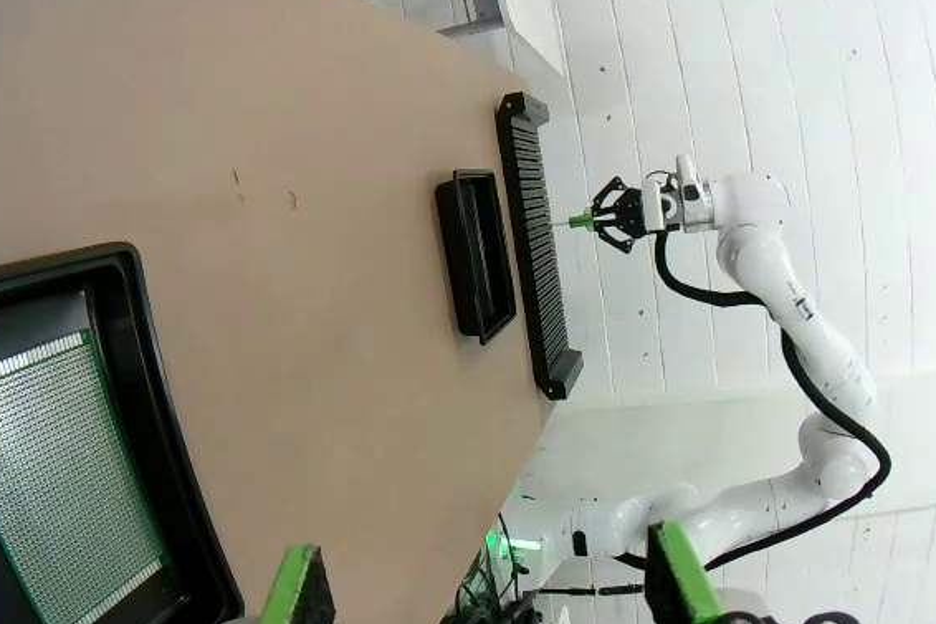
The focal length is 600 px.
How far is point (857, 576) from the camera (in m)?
2.10
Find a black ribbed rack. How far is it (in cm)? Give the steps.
Pixel: (523, 113)
Endpoints: (518, 92), (560, 397)
Span in the image = √((560 − 518)² + (397 − 92)²) = 308 px
Actual span ≈ 47.7 cm
Distance from the camera = focal length × actual span / span in the image = 600 × 47.7 / 308 = 92.9 cm
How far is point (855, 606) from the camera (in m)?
2.13
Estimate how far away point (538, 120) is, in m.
0.94
